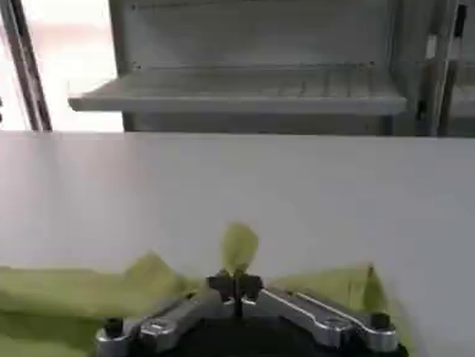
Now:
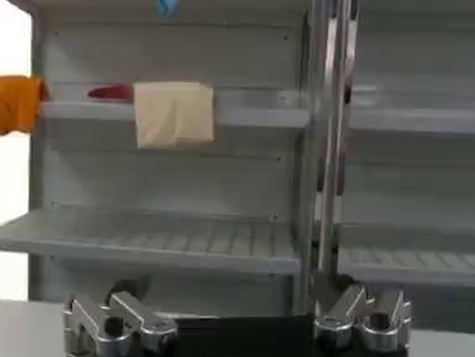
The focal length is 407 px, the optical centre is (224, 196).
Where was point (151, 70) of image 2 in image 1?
out of view
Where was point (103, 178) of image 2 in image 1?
[186, 35]
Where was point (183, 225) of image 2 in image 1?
[272, 76]
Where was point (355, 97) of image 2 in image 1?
out of view
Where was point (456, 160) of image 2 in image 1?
out of view
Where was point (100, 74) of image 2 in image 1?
out of view
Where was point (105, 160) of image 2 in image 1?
[186, 14]
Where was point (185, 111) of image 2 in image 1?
out of view
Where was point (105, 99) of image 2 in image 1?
out of view
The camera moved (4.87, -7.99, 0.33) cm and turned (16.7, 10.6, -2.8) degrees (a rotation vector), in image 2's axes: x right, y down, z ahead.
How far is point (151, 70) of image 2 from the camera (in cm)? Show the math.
In image 1: out of view, so can't triangulate
Estimated depth ~ 135.4 cm
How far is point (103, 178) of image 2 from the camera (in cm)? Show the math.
In image 1: (186, 35)
Lens distortion: small
Corrected for the turn = (186, 35) rotated by (-16.7, -10.6, 2.8) degrees = (118, 155)
Disparity in y = 155 - 178 = -23 px
Pixels from centre = 155 - 196 = -41 px
Depth = (focal length * move down - pixels from centre * move ahead) / disparity = (407 * (-7.99) - (-41) * 0.33) / (-23) = (-3251.93 - (-13.53)) / (-23) = -3238.4 / (-23) = 140.8 cm
